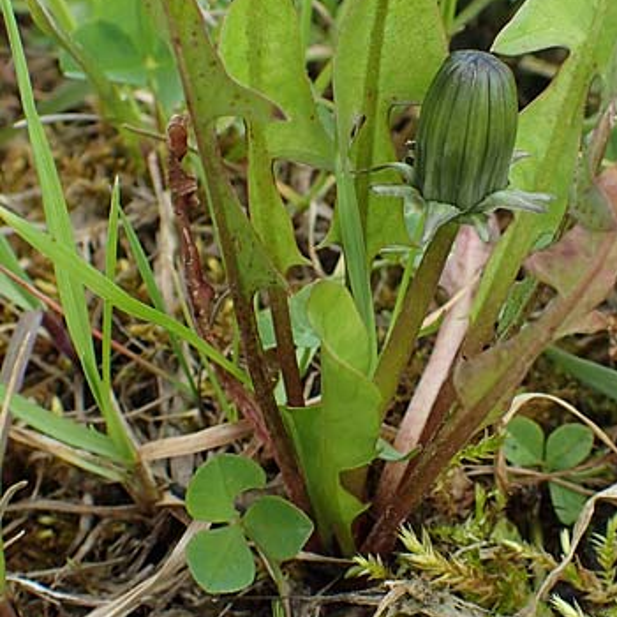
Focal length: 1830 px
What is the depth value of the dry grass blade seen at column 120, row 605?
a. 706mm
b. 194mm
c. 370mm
b
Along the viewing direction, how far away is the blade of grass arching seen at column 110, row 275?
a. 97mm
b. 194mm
b
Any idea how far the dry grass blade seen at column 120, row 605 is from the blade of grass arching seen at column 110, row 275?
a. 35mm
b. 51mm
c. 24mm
a
